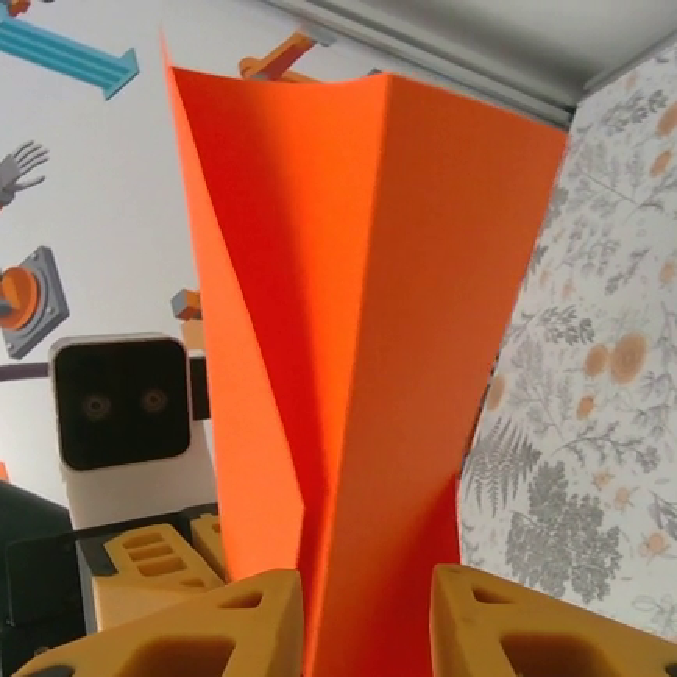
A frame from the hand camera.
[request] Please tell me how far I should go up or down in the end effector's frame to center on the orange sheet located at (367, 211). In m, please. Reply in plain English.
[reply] You'd move 0.056 m up.
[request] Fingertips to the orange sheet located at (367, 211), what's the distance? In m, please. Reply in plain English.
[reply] approx 0.057 m
